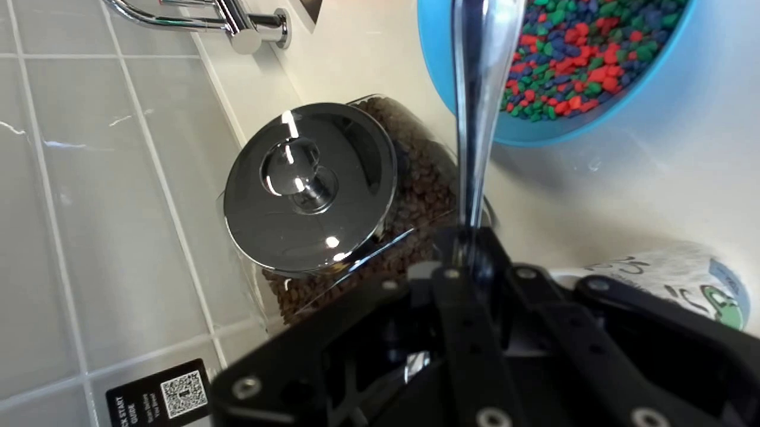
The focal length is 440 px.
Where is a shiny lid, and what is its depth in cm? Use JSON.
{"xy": [310, 190], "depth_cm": 29.8}
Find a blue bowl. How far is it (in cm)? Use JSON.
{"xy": [521, 132], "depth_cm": 26.6}
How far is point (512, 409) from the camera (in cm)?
7.1
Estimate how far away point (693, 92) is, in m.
0.237
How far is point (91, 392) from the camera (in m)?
0.357
